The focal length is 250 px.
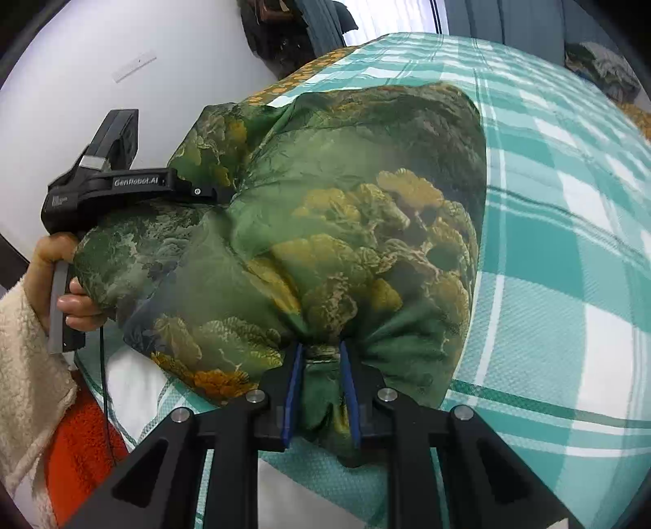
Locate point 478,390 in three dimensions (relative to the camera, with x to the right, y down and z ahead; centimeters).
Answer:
(8.4, 5.8, 10.4)

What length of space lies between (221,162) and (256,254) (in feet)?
0.419

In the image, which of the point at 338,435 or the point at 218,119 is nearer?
the point at 338,435

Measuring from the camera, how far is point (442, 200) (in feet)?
0.369

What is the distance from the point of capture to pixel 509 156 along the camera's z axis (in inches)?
7.18

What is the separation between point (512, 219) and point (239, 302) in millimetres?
198

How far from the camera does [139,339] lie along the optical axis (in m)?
0.113

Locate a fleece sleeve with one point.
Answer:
(28, 366)

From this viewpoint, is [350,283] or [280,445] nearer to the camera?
[280,445]

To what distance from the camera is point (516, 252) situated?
0.446ft

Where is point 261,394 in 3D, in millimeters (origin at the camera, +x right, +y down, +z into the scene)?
(-20, 37, 74)

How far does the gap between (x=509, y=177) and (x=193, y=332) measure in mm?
272

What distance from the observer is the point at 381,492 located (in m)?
0.080

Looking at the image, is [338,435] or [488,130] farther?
[488,130]

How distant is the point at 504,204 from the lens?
15.6 cm

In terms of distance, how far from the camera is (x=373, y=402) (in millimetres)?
73

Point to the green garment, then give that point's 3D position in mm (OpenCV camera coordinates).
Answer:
[346,228], at (11, -23, 106)

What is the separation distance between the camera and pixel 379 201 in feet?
0.359

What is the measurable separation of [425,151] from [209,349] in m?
0.156

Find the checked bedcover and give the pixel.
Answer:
(569,243)
